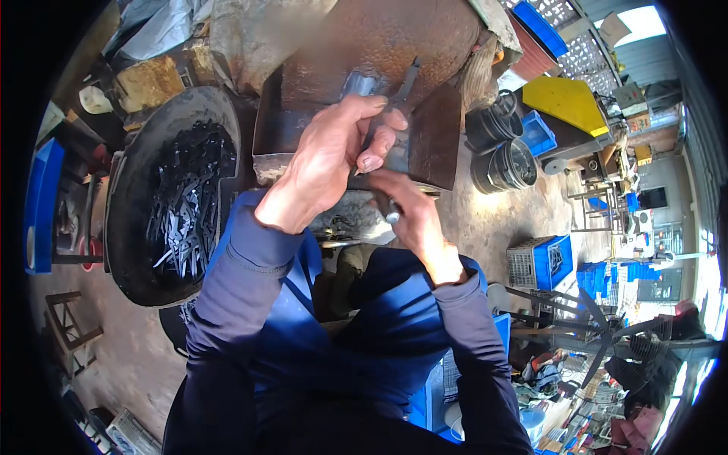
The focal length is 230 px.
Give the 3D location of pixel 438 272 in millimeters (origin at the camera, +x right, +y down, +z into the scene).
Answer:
(85, 56, 337)

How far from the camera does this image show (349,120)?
16.5 centimetres

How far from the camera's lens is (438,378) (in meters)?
0.684

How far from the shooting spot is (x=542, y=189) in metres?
2.314

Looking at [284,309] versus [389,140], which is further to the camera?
[284,309]

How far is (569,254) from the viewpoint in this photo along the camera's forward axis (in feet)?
5.411

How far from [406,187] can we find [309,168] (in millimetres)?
164

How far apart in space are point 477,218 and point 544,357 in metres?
1.339

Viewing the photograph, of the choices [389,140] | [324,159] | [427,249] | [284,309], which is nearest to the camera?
[324,159]

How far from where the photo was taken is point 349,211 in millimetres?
559

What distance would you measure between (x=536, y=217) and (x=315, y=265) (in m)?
2.579

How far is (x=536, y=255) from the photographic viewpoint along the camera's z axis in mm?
1535

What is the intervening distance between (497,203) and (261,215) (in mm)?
2050

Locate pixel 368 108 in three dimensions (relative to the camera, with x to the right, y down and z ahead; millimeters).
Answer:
(-11, -103, 168)

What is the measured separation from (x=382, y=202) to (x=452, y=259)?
142 millimetres

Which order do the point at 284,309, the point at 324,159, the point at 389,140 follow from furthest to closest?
the point at 284,309 > the point at 389,140 > the point at 324,159

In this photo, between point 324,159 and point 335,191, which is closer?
point 324,159

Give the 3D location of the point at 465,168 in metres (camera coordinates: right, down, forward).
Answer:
(0.664, -0.530, 1.706)

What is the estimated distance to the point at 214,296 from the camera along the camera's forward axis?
19.1 cm

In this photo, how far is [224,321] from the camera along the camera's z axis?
194mm

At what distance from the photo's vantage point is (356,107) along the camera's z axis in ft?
0.533

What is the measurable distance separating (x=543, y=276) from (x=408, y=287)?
165.5 centimetres
